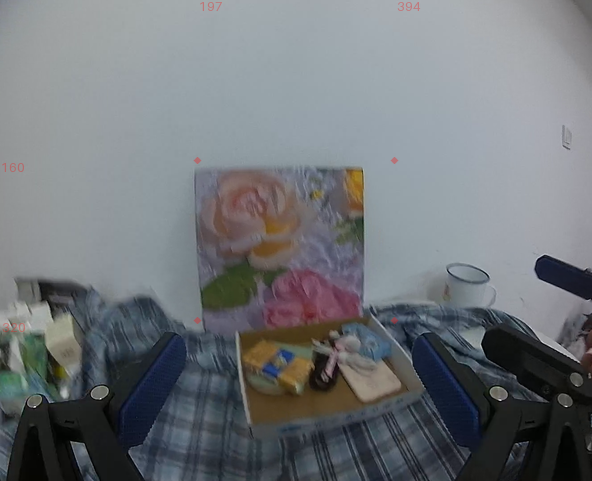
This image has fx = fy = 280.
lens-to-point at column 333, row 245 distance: 484 mm
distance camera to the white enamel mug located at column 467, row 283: 485 mm
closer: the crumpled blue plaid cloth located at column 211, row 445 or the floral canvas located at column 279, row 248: The crumpled blue plaid cloth
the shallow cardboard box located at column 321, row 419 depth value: 268 mm
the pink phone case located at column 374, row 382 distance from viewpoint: 347 mm
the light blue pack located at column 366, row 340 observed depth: 401 mm
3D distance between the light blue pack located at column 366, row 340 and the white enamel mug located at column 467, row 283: 268 mm
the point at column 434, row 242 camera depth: 596 mm
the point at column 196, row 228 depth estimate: 453 mm
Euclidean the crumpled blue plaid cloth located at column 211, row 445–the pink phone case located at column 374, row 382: 240 mm
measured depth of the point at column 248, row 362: 343 mm
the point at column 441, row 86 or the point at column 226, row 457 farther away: The point at column 441, row 86
